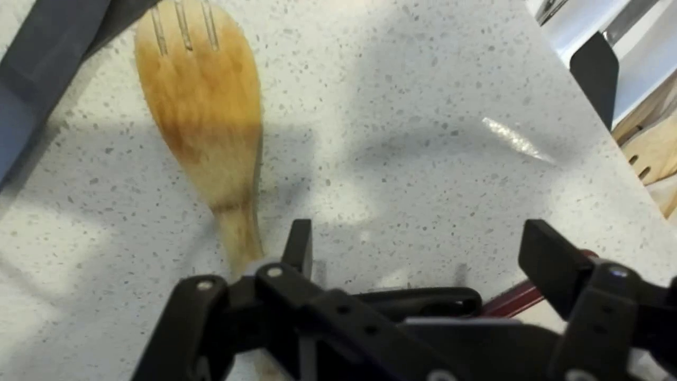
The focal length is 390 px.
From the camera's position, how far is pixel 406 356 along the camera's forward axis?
7.4 centimetres

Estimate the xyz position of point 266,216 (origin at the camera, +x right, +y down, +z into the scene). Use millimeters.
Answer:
(-46, 15, 237)

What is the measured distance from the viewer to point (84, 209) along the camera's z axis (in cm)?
21.8

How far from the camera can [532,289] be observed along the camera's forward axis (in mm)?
282

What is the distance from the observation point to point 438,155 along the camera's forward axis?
0.799ft

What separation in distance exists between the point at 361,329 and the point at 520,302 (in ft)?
0.783

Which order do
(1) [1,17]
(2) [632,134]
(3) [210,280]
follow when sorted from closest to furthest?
(3) [210,280] < (1) [1,17] < (2) [632,134]

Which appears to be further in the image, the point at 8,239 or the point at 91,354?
the point at 91,354

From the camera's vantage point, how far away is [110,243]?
0.743 feet

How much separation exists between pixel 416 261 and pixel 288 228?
0.091 m

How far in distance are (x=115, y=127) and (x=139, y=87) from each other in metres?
0.026

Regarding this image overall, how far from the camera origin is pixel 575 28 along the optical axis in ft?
1.180

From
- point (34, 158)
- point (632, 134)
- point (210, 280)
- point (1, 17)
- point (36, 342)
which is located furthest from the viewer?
point (632, 134)

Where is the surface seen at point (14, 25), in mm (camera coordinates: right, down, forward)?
(-154, -79, 184)

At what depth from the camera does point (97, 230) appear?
22.3cm

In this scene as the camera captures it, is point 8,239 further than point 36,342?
No

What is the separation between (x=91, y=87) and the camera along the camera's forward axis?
0.200 metres

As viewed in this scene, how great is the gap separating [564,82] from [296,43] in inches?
6.55

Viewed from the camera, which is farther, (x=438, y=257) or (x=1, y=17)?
(x=438, y=257)

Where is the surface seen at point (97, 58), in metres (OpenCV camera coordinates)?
(-0.123, -0.067, 0.196)

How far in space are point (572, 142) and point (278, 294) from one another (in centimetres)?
23.5

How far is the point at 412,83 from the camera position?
0.226 metres

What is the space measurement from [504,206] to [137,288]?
242 mm
